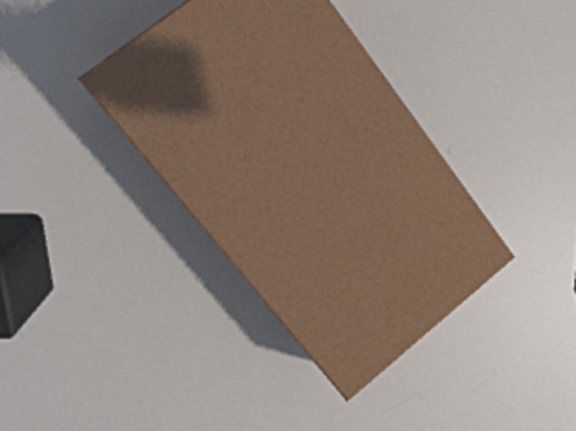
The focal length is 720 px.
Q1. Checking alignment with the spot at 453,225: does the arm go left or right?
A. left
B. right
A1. B. right

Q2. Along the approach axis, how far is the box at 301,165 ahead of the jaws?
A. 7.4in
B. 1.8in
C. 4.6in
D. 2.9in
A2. D. 2.9in

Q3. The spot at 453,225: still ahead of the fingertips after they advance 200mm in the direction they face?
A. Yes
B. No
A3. B. No

